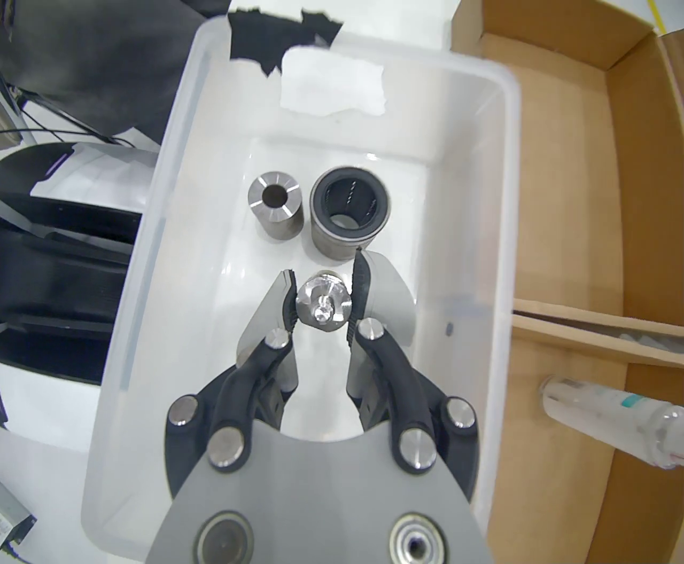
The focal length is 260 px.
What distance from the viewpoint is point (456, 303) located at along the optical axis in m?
0.169

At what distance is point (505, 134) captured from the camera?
14.3 cm

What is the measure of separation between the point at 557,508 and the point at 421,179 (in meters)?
0.330

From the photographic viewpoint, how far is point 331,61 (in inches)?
6.17

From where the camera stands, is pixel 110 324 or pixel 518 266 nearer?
pixel 518 266

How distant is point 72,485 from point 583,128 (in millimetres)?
943

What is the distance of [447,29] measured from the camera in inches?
10.48

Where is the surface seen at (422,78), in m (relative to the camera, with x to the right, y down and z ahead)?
(0.059, -0.126, 0.158)

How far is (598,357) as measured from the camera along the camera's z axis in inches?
8.65

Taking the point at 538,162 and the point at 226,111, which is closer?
the point at 226,111

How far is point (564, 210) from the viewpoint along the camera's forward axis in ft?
0.787

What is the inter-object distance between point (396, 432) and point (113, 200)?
60.0 cm

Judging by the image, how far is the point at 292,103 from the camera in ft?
0.645

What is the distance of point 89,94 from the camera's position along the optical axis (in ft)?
1.169

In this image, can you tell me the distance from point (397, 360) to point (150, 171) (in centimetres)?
58.3

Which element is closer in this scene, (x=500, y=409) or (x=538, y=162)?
(x=500, y=409)

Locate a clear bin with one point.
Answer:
(155, 213)

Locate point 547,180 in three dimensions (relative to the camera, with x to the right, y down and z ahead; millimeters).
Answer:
(217, -94, 243)
